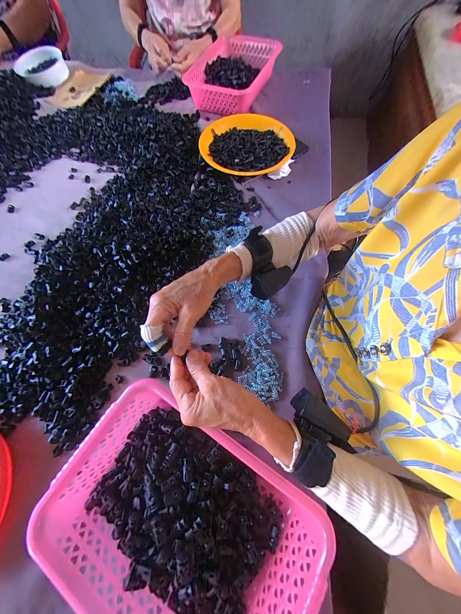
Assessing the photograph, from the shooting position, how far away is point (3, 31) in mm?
775

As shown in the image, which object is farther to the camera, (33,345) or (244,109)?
(244,109)

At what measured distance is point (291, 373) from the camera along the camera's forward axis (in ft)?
1.175

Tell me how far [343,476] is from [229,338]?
0.794ft

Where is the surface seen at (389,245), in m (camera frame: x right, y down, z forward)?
(0.195, -0.076, 0.250)

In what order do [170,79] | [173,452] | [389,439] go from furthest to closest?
[170,79]
[173,452]
[389,439]

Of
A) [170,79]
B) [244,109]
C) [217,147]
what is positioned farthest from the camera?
[170,79]

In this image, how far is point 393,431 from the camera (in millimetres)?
251

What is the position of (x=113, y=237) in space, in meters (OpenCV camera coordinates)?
(-0.245, -0.145, 0.425)

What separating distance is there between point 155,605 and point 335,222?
531 mm

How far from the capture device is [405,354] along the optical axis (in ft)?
0.696

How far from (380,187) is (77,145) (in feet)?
2.673

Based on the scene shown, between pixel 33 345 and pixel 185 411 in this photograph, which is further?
pixel 33 345

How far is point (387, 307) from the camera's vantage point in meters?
0.238

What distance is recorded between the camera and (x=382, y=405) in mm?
276

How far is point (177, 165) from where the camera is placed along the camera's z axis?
0.537m

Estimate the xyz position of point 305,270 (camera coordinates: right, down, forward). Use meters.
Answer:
(0.156, -0.076, 0.427)

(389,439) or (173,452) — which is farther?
(173,452)

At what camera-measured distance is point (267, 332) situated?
0.385 metres

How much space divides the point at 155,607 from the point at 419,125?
6.024ft

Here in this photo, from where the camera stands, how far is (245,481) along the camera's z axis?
0.947 feet

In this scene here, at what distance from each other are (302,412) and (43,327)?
0.447 metres

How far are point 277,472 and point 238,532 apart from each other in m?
0.109
